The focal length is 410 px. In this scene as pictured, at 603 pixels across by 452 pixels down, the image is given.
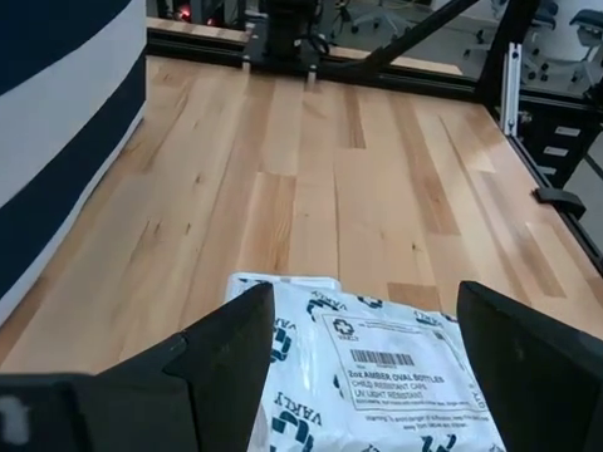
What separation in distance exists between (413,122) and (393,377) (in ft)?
1.690

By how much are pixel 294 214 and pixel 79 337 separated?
8.58 inches

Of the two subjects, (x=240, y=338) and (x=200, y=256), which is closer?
(x=240, y=338)

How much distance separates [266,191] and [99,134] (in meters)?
0.167

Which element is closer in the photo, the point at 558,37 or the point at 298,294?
the point at 298,294

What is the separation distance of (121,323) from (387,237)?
253mm

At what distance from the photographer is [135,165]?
18.06 inches

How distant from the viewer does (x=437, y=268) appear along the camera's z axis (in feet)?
1.272

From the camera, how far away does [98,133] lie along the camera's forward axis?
384mm

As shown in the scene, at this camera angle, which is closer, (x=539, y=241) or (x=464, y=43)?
(x=539, y=241)

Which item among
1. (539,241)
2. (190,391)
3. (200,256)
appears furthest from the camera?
(539,241)

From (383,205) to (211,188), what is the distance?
19.0 cm

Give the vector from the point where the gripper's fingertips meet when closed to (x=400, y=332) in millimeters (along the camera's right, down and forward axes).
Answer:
(43, 46, 141)

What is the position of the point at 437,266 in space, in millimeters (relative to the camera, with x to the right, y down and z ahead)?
(134, 40, 389)

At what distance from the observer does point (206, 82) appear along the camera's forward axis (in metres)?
0.657

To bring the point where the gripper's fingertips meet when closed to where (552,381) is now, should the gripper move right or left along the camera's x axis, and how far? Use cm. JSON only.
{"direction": "right", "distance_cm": 2.2}

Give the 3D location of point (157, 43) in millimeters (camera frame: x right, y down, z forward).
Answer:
(-245, -313, 717)

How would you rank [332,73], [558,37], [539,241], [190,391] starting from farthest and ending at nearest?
[558,37] > [332,73] > [539,241] > [190,391]

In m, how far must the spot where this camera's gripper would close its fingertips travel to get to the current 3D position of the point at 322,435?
0.092

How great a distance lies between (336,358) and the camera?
207mm

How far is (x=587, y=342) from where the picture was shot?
0.066m

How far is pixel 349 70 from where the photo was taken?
0.721 metres

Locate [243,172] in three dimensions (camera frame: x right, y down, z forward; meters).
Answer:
(-0.066, -0.061, 0.472)

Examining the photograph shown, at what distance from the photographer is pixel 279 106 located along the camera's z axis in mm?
623

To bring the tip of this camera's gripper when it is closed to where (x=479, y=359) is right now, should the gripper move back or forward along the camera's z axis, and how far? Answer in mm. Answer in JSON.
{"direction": "back", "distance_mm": 19}

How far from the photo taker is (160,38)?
73.7 centimetres

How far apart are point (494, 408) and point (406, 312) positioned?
7.80 inches
